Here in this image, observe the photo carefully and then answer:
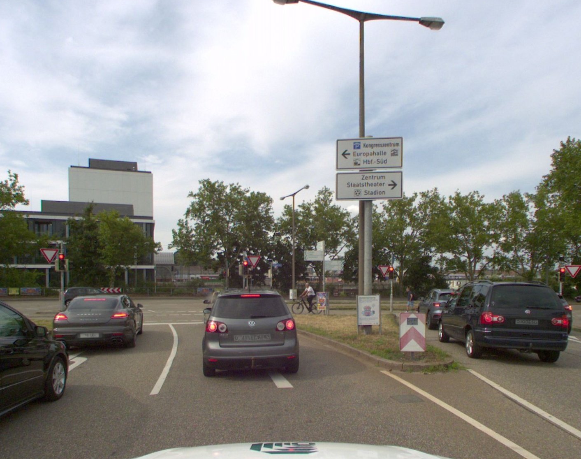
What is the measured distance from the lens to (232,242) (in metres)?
43.3

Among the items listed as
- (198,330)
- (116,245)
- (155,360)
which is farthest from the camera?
(116,245)

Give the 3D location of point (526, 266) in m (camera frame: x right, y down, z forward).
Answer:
(35.51, 5.75, 61.27)

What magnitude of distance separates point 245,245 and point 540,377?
38312 mm

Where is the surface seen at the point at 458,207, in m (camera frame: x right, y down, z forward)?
(23.18, -2.78, 57.13)

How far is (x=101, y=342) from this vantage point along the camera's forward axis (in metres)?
9.16

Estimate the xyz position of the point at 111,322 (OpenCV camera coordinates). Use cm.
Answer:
(-434, 221, 929)

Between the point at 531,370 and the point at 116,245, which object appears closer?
the point at 531,370

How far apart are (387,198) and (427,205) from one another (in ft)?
140

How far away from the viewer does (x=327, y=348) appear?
384 inches

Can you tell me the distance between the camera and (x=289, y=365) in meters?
6.73

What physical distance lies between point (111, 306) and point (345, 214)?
41035 millimetres

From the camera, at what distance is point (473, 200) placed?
5699 centimetres

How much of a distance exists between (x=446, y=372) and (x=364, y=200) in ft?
19.6

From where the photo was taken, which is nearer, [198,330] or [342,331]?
[342,331]

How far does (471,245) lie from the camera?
60.6 meters

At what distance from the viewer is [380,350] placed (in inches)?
330

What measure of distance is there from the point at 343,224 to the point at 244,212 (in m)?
11.8

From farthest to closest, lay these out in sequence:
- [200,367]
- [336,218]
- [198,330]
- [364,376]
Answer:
[336,218] → [198,330] → [200,367] → [364,376]

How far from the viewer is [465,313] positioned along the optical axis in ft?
30.5

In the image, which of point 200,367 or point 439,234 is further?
point 439,234

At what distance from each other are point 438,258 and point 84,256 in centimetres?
4651

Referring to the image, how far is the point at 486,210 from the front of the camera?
181 ft
